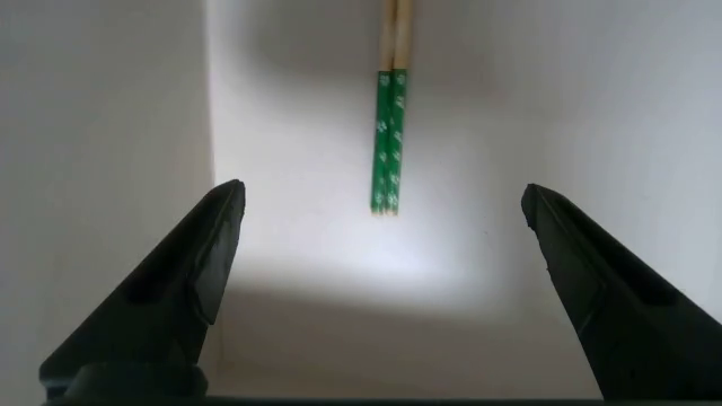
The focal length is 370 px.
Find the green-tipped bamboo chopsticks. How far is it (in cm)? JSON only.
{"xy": [390, 113], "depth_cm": 20.3}
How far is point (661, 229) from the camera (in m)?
0.200
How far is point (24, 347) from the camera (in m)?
0.124
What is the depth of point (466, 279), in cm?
22.3
